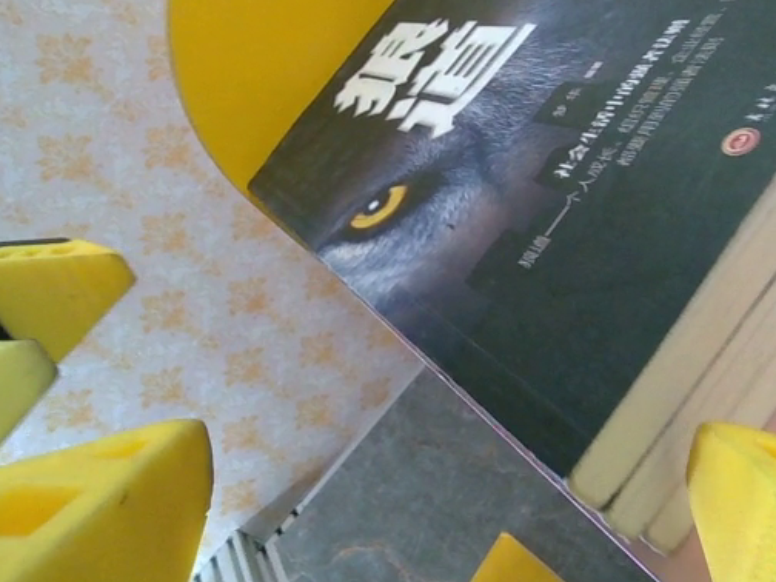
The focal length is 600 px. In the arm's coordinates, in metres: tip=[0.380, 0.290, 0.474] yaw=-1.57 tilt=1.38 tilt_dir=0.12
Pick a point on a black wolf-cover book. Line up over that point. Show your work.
Black wolf-cover book: at (541, 150)
Spot straight below the gripper: (479, 470)
Offset right in the picture ≈ 0.024 m
Offset up in the picture ≈ 0.069 m
Picture right, in the arm's axes = (cos(yaw), sin(yaw)) = (cos(-1.57), sin(-1.57)) = (0.001, -1.000)
Picture up, in the arm's axes = (-sin(yaw), cos(yaw)) = (1.000, 0.001)
Move = offset right · picture right + offset up · picture up = 0.024 · (0.001, -1.000) + 0.069 · (1.000, 0.001) = (0.069, -0.024) m
New position = tip + move = (0.380, 0.290) + (0.069, -0.024) = (0.449, 0.266) m
Length of the move = √(0.069² + (-0.024)²) = 0.073 m
Already lined up (within 0.02 m)? 0.073 ≥ 0.02, so no
